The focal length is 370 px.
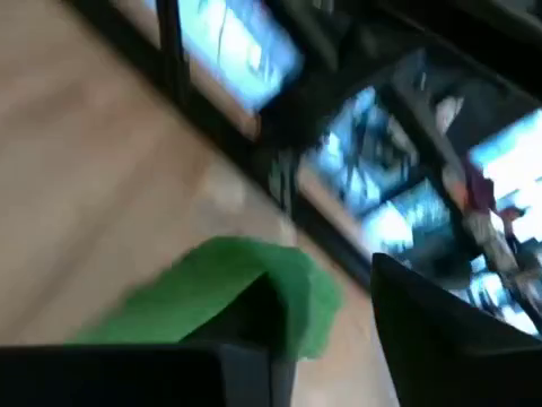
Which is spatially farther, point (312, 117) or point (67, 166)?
point (312, 117)

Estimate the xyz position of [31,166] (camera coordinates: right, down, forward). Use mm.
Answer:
(-194, -30, 312)

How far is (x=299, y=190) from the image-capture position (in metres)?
0.616

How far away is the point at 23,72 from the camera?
35.8cm

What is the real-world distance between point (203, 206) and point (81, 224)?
145 mm

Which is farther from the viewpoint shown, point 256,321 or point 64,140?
point 64,140

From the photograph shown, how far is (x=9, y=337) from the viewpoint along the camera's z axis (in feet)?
0.788

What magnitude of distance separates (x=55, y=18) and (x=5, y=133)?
0.626ft

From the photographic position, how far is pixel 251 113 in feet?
2.093

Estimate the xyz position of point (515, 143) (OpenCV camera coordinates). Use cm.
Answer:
(221.2, -54.8, 308.3)

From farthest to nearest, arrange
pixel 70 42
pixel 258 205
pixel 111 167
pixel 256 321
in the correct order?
1. pixel 258 205
2. pixel 70 42
3. pixel 111 167
4. pixel 256 321

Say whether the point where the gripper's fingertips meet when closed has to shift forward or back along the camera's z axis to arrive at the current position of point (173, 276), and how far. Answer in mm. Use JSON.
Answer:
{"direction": "forward", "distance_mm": 242}

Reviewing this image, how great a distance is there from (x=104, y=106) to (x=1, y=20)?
11.1cm

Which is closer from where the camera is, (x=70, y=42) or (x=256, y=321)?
(x=256, y=321)

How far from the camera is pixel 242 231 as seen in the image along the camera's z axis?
18.17 inches

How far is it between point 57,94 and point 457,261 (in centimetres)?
274.5

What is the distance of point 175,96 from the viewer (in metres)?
0.490

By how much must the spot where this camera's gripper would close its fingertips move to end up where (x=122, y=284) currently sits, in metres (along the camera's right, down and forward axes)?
(-0.143, 0.048, 0.205)

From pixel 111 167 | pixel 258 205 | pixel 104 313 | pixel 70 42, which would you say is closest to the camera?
pixel 104 313

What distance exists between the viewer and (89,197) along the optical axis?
33.7cm

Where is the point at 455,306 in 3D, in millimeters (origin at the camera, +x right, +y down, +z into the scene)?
(36, 20, 68)

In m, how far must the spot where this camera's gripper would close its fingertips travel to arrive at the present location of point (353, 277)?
0.533

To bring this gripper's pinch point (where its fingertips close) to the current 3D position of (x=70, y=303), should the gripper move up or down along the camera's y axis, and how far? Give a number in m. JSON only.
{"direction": "down", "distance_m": 0.054}

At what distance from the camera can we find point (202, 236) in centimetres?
40.9

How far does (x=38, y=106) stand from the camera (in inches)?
13.75

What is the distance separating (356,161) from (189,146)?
259.1 cm

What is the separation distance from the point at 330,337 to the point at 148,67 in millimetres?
426
